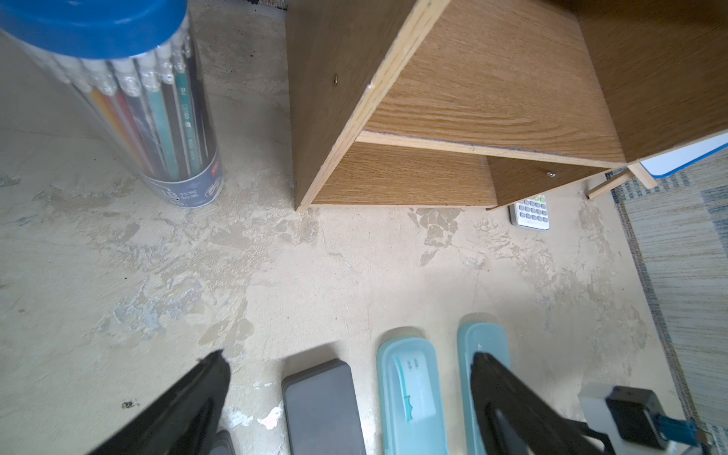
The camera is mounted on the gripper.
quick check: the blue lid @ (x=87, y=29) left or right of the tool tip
I'm going with left.
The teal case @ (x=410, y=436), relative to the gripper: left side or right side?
Looks like right.
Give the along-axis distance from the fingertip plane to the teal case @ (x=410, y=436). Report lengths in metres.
About 0.083 m.
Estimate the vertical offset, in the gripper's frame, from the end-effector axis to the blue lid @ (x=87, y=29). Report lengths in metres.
It's 0.104 m up.
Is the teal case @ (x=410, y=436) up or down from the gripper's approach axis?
The gripper should go down.
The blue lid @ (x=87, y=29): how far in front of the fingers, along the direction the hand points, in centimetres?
4.3 cm along the approach axis.
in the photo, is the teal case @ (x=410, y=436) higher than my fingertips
No.
